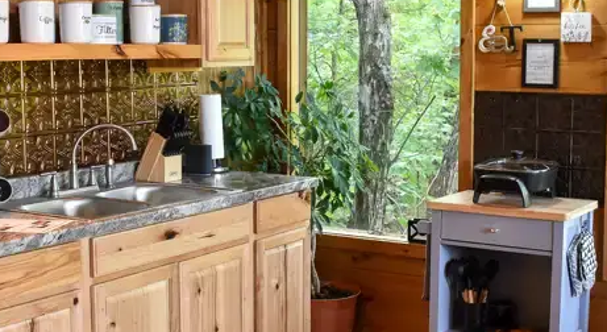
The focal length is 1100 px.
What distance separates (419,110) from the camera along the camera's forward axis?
4.69 metres

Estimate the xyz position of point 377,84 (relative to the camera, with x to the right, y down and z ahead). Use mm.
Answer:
(318, -350, 4776)

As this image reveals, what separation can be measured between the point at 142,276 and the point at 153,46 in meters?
0.88

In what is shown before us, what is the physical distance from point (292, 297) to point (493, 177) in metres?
0.90

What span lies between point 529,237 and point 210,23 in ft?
4.64

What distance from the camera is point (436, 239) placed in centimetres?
416

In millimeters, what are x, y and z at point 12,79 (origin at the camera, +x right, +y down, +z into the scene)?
(-978, -290, 3661)

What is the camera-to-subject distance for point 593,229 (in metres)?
4.25

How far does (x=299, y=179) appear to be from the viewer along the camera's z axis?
14.0 feet

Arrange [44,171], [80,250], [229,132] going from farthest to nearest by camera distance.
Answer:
1. [229,132]
2. [44,171]
3. [80,250]

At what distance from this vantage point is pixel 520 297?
439cm

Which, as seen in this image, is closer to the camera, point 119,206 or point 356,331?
point 119,206

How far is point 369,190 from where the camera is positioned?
486 centimetres

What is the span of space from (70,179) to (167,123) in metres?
0.48

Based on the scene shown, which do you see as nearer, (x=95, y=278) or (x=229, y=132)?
(x=95, y=278)

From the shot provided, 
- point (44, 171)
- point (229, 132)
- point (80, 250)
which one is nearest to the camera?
point (80, 250)

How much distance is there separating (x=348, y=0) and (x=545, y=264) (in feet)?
4.70

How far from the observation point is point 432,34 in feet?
15.2

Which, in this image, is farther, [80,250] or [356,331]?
[356,331]

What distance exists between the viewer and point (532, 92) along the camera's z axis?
435cm

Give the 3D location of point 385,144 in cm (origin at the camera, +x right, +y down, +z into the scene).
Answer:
(35, -9, 480)

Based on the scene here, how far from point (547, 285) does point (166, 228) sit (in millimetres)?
1621

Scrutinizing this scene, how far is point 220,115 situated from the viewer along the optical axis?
4.39 m
